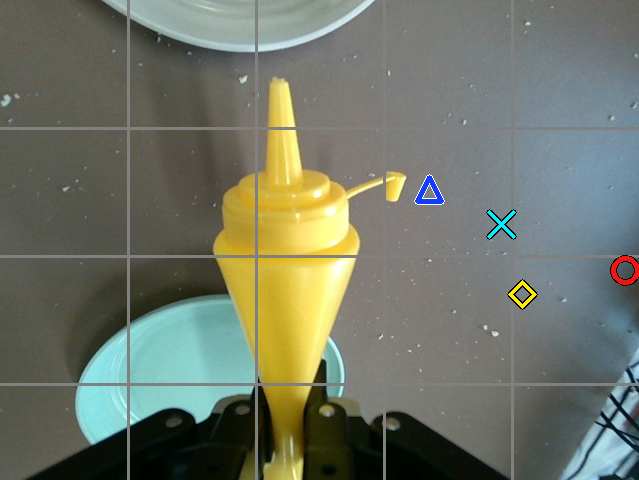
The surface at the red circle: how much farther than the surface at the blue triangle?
Roughly 9.8 centimetres

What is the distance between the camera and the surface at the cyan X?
Roughly 31.8 centimetres

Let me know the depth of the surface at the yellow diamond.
Roughly 36.4 centimetres

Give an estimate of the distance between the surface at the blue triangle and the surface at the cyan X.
Roughly 8.0 centimetres

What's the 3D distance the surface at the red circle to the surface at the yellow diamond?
Roughly 11.8 centimetres

